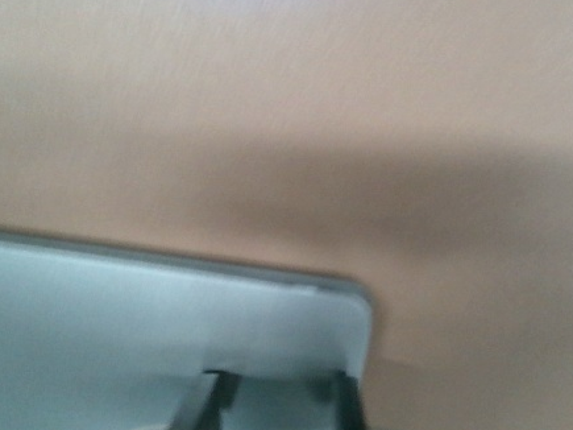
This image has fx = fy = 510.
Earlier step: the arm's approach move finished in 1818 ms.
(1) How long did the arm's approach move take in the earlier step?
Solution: The approach move took 1818 ms.
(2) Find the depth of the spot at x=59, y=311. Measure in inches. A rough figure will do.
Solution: 6in
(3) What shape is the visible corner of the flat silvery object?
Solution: The visible corner is rounded.
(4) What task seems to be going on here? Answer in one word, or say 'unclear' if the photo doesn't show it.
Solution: Unclear
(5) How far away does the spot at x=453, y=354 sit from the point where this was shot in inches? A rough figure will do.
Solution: 7in
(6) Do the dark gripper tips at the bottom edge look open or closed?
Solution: The gripper looks open, with a gap between its two tips.
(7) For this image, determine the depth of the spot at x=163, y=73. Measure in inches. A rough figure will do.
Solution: 6in
